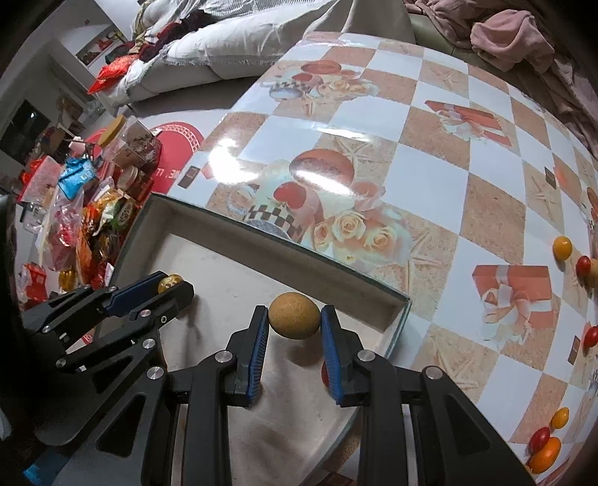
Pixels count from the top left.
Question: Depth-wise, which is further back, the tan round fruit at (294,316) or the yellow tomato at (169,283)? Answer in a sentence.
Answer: The yellow tomato is farther.

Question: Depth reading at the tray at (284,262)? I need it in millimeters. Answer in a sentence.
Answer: The depth is 153 mm.

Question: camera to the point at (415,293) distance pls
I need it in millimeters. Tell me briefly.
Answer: Around 130 mm.

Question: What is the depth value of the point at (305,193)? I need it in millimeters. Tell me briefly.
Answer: Around 169 mm.

